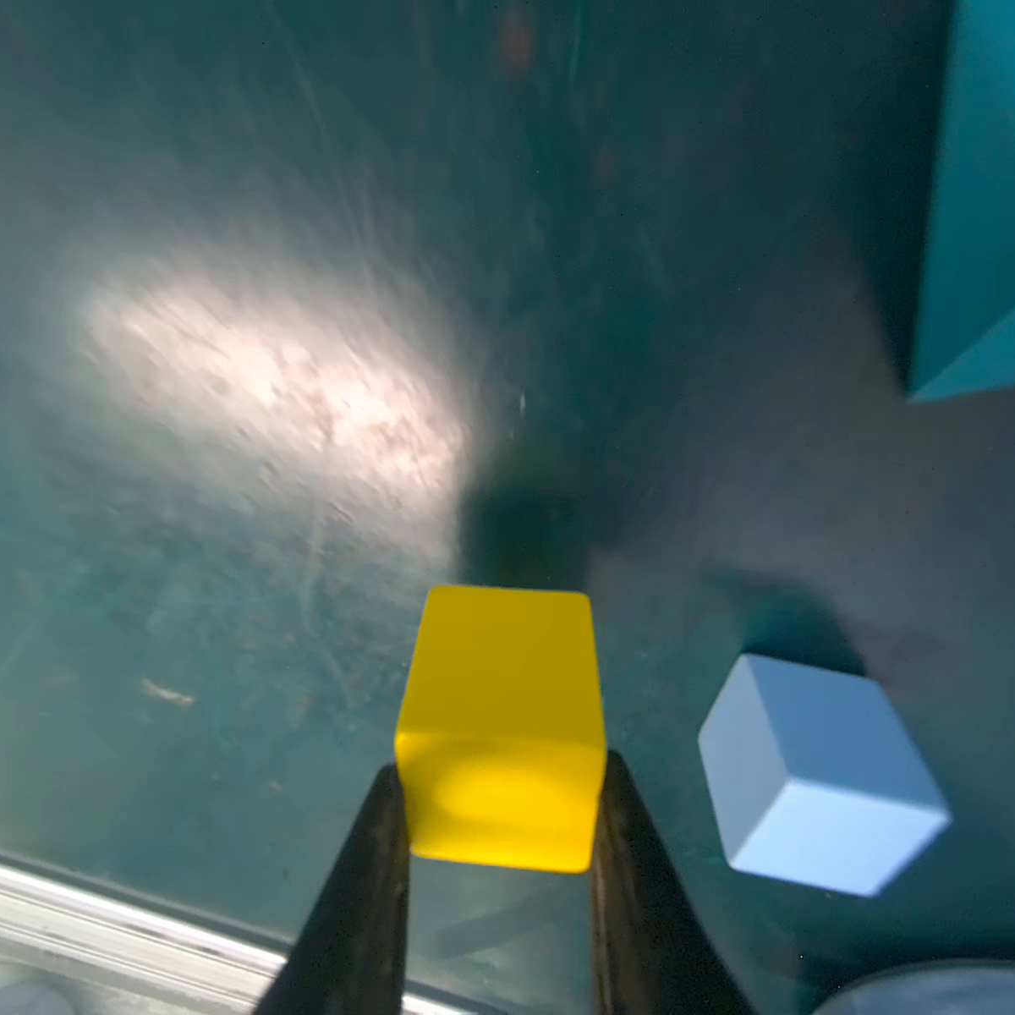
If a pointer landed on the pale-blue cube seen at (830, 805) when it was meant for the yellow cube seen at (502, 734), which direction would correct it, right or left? Left.
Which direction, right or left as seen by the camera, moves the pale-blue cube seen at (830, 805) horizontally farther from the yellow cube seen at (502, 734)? Right.
